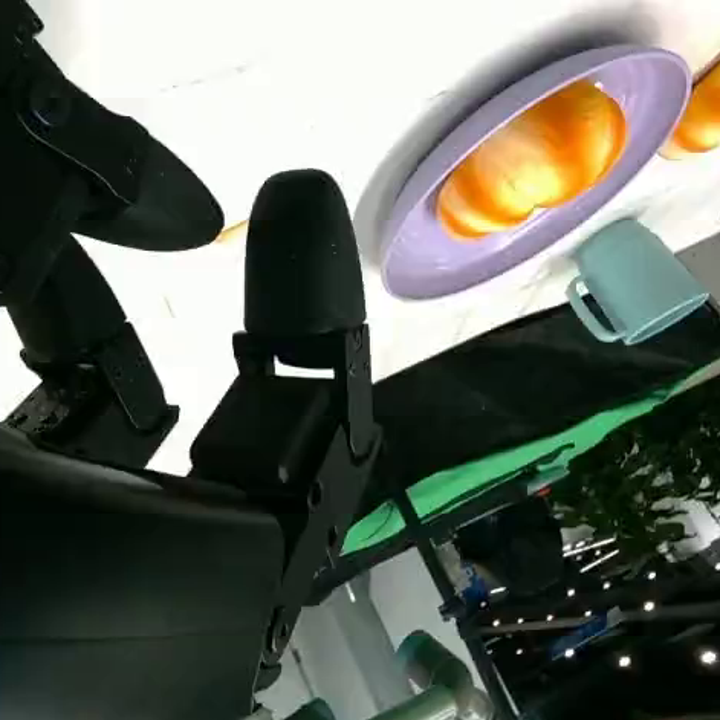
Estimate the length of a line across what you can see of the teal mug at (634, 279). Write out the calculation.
Physical size ≈ 9.4 cm
Edge pixels: (579, 319), (672, 252)
Size in pixels = √((672 − 579)² + (319 − 252)²) = 115 px
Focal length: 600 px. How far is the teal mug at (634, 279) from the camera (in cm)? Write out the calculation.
Depth = focal length × physical size / size in pixels = 600 × 9.4 / 115 = 49.0 cm
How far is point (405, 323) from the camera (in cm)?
52.2
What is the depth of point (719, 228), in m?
0.709
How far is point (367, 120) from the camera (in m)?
0.267
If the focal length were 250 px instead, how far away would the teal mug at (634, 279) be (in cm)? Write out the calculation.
Depth = focal length × physical size / size in pixels = 250 × 9.4 / 115 = 20.4 cm
